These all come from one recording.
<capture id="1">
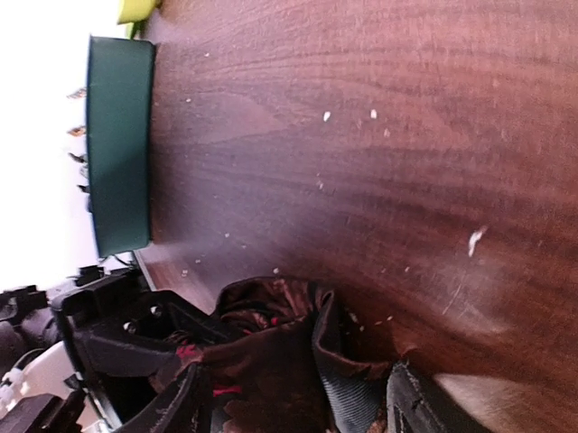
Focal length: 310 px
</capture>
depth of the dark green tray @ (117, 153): 33 cm
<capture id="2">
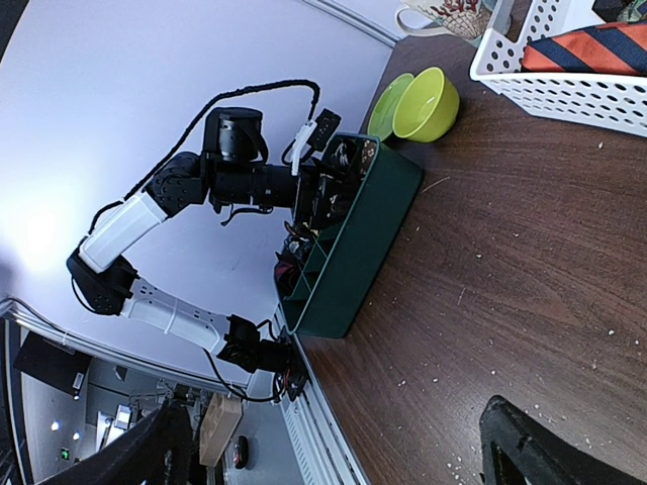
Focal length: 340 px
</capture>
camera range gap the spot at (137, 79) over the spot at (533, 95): 40 cm
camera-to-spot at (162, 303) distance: 53 cm
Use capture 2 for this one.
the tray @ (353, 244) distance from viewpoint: 44 cm
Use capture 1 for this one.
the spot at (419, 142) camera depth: 8 cm
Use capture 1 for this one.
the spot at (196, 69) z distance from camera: 21 cm
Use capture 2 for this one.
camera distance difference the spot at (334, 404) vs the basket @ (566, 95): 26 cm
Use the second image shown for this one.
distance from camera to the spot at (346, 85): 79 cm
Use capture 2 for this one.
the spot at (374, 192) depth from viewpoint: 42 cm
